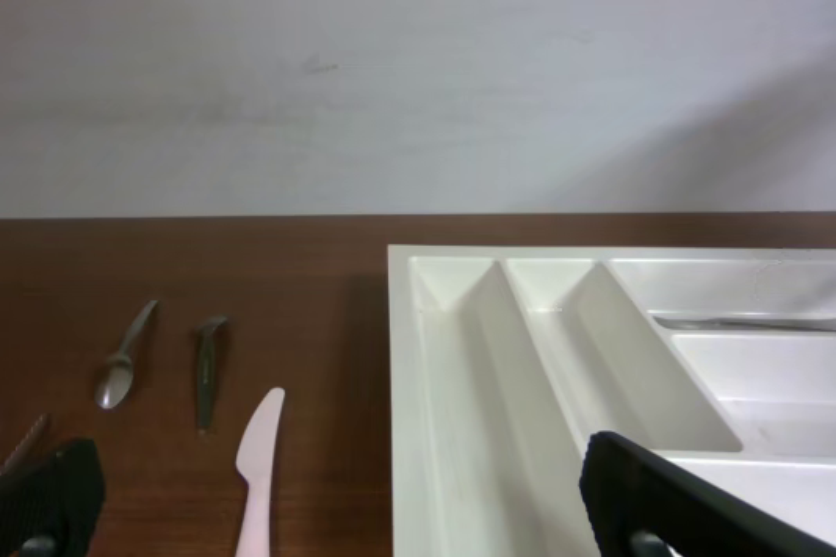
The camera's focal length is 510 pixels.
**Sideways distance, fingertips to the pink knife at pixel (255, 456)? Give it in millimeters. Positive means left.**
54

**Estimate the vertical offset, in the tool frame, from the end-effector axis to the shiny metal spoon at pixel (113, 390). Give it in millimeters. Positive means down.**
149

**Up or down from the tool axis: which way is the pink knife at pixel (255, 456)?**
down

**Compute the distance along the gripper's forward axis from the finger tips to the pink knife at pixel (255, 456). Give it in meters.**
0.157

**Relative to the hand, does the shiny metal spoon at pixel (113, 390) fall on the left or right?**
left

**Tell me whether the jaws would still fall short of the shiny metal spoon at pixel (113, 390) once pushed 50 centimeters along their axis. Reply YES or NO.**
NO.

